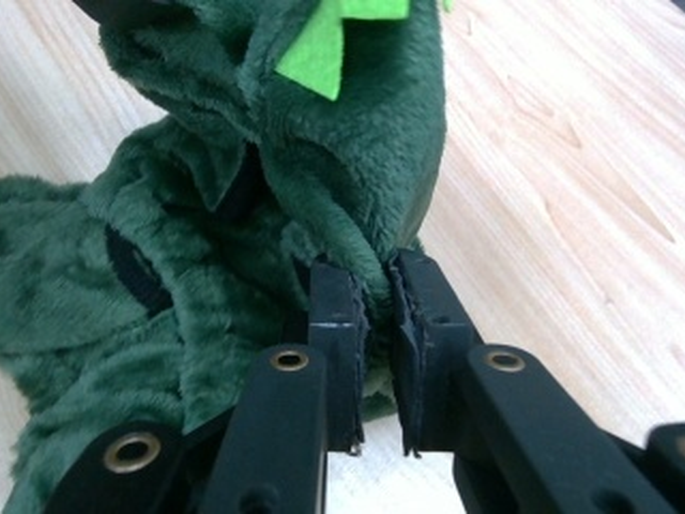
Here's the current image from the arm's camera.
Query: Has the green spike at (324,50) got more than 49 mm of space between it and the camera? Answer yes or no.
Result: yes
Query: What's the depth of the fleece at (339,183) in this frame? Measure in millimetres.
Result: 92 mm
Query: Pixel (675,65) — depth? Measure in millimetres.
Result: 328 mm
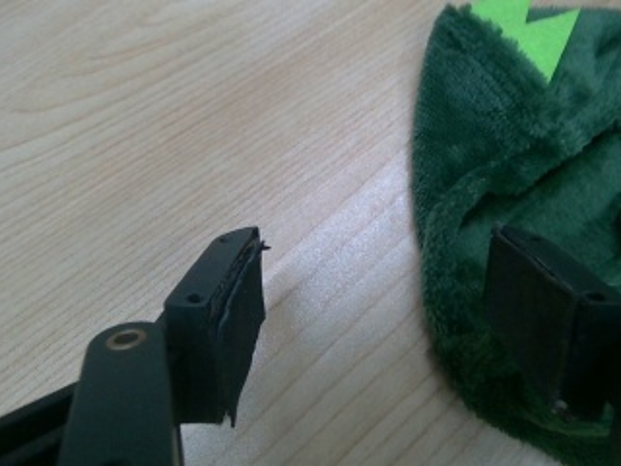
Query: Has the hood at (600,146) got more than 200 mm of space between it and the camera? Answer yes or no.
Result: no
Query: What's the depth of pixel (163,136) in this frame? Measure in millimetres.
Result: 145 mm
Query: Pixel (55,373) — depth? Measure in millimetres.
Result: 125 mm
